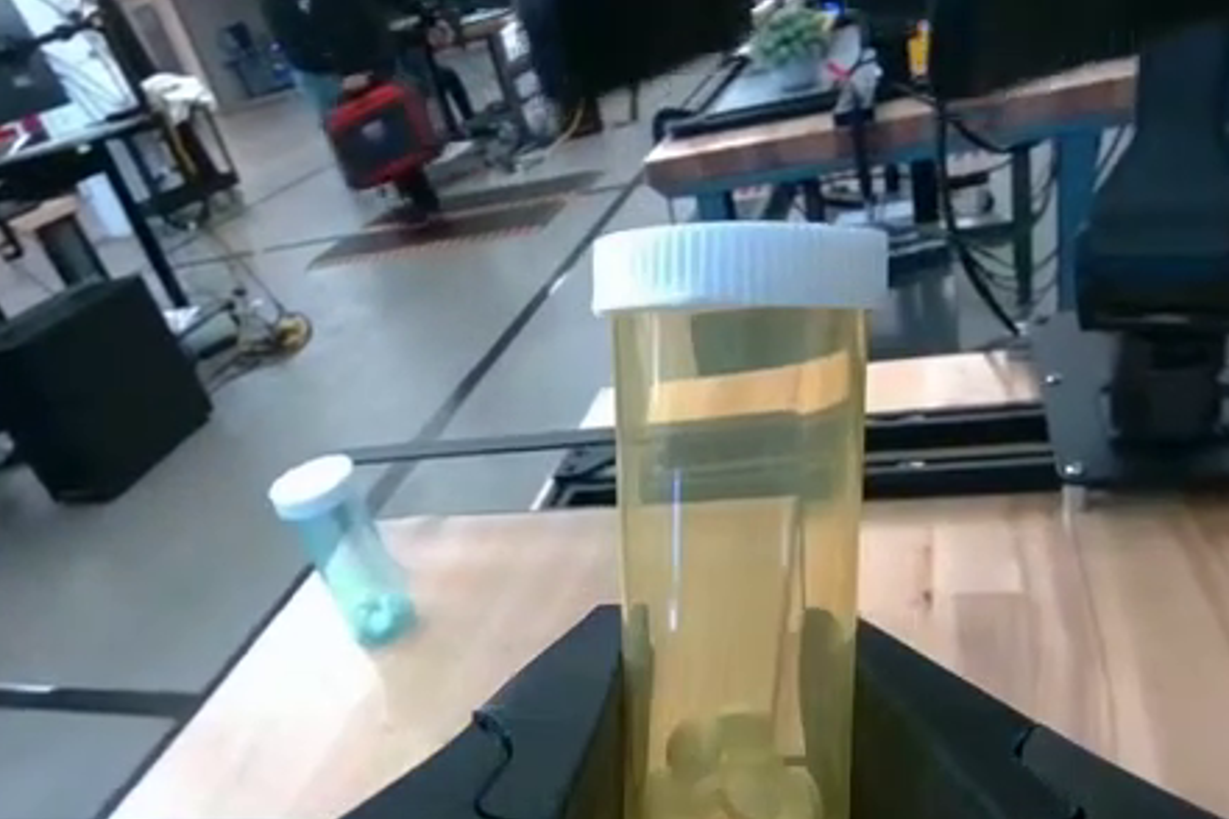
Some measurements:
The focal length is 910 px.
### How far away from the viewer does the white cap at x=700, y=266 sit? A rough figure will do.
0.08 m, roughly.

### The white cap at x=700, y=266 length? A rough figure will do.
Probably 0.03 m.

